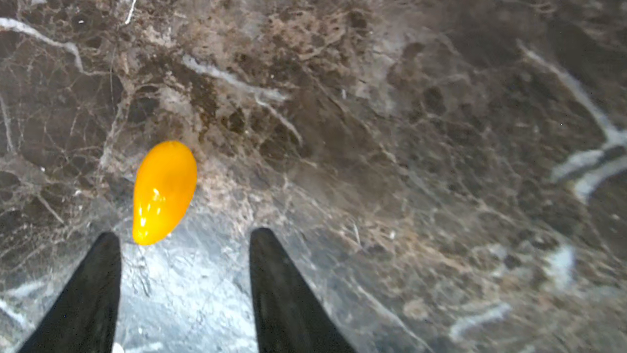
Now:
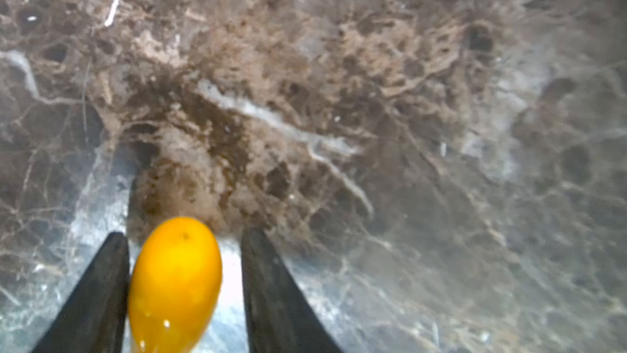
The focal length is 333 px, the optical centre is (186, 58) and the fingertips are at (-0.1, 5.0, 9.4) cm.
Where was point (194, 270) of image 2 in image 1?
[176, 163]
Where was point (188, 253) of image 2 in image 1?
[173, 154]
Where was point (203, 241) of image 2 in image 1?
[185, 151]
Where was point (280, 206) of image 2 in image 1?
[239, 139]
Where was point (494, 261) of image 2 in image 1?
[390, 174]
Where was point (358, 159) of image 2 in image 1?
[288, 103]
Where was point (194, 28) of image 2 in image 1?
[180, 22]
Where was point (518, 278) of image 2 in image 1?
[408, 186]
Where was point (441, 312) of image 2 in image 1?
[358, 216]
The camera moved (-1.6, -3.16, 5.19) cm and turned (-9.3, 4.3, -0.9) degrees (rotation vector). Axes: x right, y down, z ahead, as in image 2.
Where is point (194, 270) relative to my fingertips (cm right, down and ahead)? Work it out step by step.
Same point in image 1: (176, 163)
Lens distortion: small
Corrected for the turn = (176, 163) rotated by (9.3, -4.3, 0.9) degrees = (150, 106)
Disparity in y = 106 - 270 = -164 px
Pixels from centre = 106 - 58 = 48 px
Depth = (focal length * move down - pixels from centre * move ahead) / disparity = (333 * (-3.16) - 48 * 5.19) / (-164) = (-1052.28 - 249.12) / (-164) = -1301.4 / (-164) = 7.9 cm
Right of the camera ≈ 0.2 cm
Down from the camera ≈ 4.7 cm
Offset = (right, down, depth) - fingertips = (0.2, 4.7, 7.9) - (-0.1, 5.0, 9.4) = (0.3, -0.3, -1.5) cm
Is that point where the fingertips would close? yes
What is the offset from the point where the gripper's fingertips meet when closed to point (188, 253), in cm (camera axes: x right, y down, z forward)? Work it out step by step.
Same point in image 1: (173, 154)
Lens distortion: small
Corrected for the turn = (173, 154) rotated by (9.3, -4.3, 0.9) degrees = (148, 98)
Disparity in y = 98 - 253 = -155 px
Pixels from centre = 98 - 58 = 40 px
Depth = (focal length * move down - pixels from centre * move ahead) / disparity = (333 * (-3.16) - 40 * 5.19) / (-155) = (-1052.28 - 207.6) / (-155) = -1259.88 / (-155) = 8.1 cm
Right of the camera ≈ 0.1 cm
Down from the camera ≈ 4.5 cm
Offset = (right, down, depth) - fingertips = (0.1, 4.5, 8.1) - (-0.1, 5.0, 9.4) = (0.2, -0.5, -1.3) cm
Is that point where the fingertips would close? maybe
